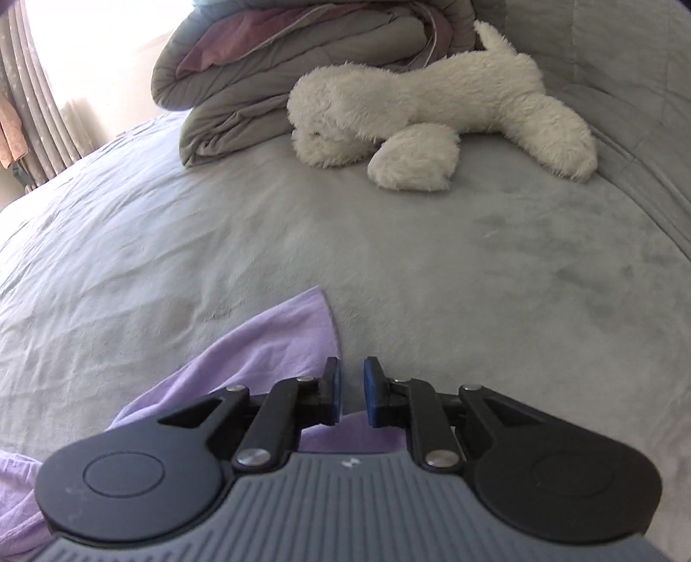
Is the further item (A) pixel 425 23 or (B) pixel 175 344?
(A) pixel 425 23

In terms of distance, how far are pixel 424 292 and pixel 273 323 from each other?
94 mm

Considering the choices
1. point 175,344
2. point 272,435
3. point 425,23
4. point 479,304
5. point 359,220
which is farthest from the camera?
point 425,23

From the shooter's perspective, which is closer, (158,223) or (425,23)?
(158,223)

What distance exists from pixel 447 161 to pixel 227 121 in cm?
33.5

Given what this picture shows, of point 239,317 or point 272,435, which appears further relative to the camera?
point 239,317

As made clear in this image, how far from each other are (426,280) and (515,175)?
0.483 ft

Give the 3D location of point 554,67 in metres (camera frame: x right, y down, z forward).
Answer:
(0.275, -0.292, 0.285)

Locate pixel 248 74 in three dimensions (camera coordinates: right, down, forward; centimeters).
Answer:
(-14.4, -31.0, 37.7)

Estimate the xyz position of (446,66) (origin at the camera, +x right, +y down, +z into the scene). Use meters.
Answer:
(0.101, -0.225, 0.260)

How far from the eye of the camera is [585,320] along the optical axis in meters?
0.156

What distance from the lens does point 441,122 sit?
271 mm

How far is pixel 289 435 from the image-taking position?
6.6cm

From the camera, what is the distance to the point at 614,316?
151 millimetres

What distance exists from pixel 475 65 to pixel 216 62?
336 mm

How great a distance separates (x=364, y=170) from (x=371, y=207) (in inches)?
2.57

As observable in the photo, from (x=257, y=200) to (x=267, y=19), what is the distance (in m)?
0.277

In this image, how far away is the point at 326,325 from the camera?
0.186 metres

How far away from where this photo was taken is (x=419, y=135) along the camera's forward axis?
25.4 cm

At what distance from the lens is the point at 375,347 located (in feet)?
0.571

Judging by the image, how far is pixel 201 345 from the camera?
0.198 m

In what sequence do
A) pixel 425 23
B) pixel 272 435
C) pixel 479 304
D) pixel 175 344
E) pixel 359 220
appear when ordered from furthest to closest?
pixel 425 23, pixel 359 220, pixel 175 344, pixel 479 304, pixel 272 435

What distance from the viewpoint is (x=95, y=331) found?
22.5cm
